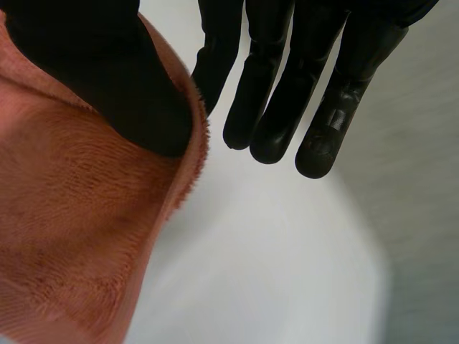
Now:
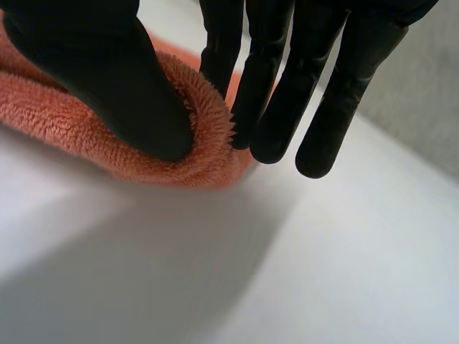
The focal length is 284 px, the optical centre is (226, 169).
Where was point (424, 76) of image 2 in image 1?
[363, 114]
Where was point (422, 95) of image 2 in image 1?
[356, 129]
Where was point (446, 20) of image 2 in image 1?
[395, 73]
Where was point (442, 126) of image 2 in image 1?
[361, 161]
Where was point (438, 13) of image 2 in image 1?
[392, 65]
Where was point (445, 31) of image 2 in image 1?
[391, 82]
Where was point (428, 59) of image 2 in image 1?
[371, 101]
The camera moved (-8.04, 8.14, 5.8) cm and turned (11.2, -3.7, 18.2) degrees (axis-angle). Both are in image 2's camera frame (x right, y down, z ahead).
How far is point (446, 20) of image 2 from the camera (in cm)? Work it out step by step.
In image 1: (395, 73)
Lens distortion: small
Without the rotation = (395, 73) rotated by (-11.2, 3.7, -18.2) degrees = (379, 80)
Parallax in x = 379 - 446 = -67 px
Pixels from centre = 379 - 226 = 153 px
Depth = (focal length * move right - pixels from centre * move ahead) / parallax = (284 * (-8.04) - 153 * 5.8) / (-67) = (-2283.36 - 887.4) / (-67) = -3170.76 / (-67) = 47.3 cm
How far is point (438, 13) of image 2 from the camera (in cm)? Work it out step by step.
In image 1: (392, 65)
Lens distortion: small
Without the rotation = (392, 65) rotated by (-11.2, 3.7, -18.2) degrees = (373, 74)
Parallax in x = 373 - 438 = -65 px
Pixels from centre = 373 - 226 = 147 px
Depth = (focal length * move right - pixels from centre * move ahead) / parallax = (284 * (-8.04) - 147 * 5.8) / (-65) = (-2283.36 - 852.6) / (-65) = -3135.96 / (-65) = 48.2 cm
